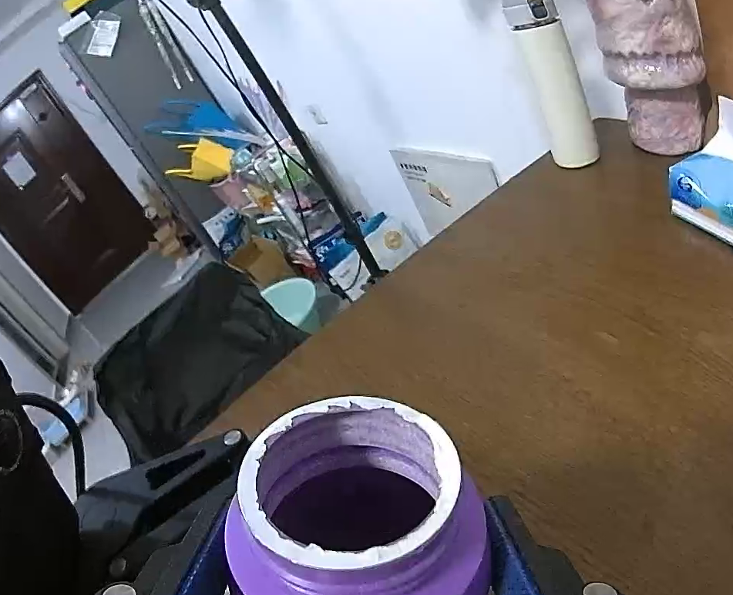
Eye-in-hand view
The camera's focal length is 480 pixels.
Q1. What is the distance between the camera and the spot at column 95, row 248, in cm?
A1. about 373.8 cm

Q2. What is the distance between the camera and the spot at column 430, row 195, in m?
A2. about 1.324 m

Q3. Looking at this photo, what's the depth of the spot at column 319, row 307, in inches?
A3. about 68.9 in

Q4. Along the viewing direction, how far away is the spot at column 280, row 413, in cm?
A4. about 43.4 cm

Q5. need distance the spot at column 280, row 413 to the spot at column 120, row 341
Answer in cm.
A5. about 80.5 cm

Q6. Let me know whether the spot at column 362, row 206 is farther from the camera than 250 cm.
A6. nope

